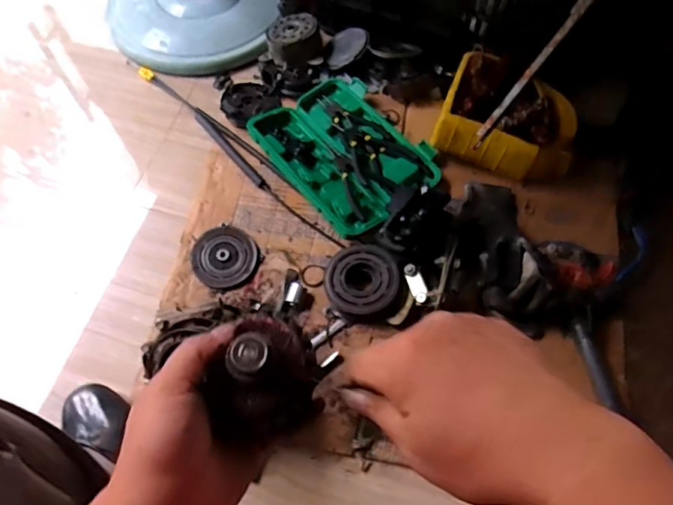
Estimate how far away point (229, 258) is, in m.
0.857
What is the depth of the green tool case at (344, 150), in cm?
92.2
